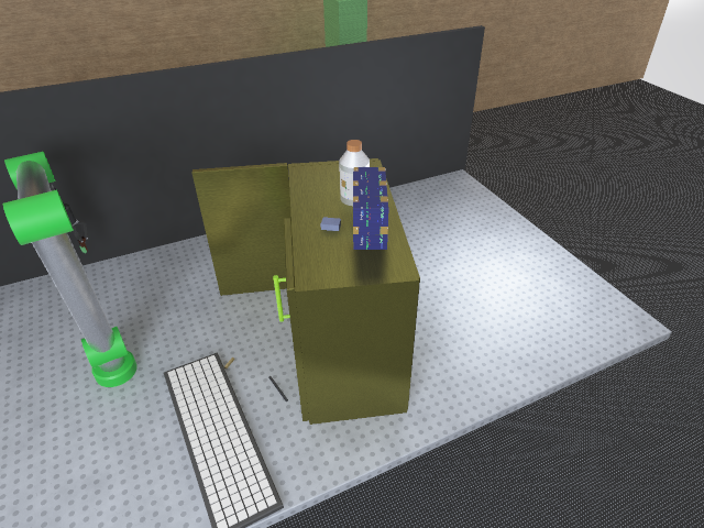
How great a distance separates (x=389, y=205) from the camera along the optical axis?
1107 millimetres

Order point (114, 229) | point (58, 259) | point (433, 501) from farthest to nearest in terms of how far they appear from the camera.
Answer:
1. point (433, 501)
2. point (114, 229)
3. point (58, 259)

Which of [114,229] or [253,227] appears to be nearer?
[253,227]

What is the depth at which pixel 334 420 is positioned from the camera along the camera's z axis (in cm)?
114.7

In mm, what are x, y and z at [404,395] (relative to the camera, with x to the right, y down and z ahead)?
(113, 284, 1121)

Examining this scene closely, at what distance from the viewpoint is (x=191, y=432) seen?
1118mm

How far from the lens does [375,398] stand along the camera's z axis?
1116 millimetres

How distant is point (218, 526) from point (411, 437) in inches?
16.42

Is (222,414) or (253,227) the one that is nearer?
(222,414)

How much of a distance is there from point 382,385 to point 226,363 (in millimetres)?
417

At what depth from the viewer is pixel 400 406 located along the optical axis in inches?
45.08

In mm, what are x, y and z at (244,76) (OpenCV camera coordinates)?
(-297, -522, 1462)

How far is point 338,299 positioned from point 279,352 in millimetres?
445

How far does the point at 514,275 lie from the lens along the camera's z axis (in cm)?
152.4

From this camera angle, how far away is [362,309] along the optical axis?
37.16 inches

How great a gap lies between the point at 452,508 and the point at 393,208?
1.265m

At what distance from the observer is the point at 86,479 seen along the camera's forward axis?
1.059m
